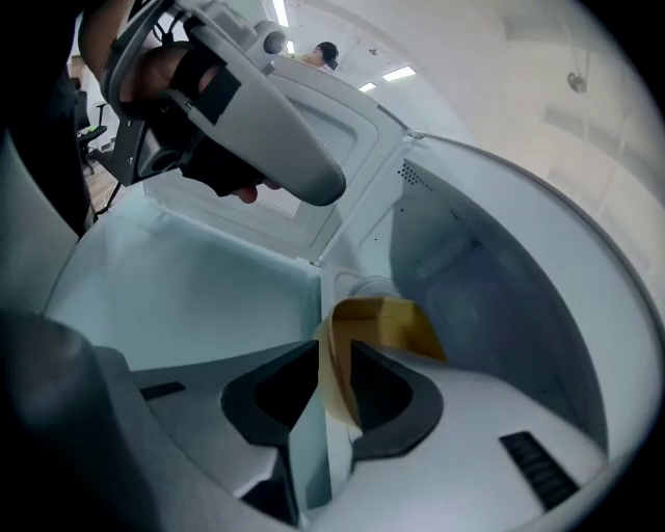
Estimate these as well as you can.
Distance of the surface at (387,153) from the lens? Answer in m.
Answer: ~0.149 meters
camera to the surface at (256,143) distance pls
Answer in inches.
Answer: ~1.9 inches
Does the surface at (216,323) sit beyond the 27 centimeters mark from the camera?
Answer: no
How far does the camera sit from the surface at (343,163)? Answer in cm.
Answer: ~16.2 centimeters
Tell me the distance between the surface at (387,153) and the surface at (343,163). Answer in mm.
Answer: ~51 millimeters
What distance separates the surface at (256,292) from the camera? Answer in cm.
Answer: ~20.8 centimeters
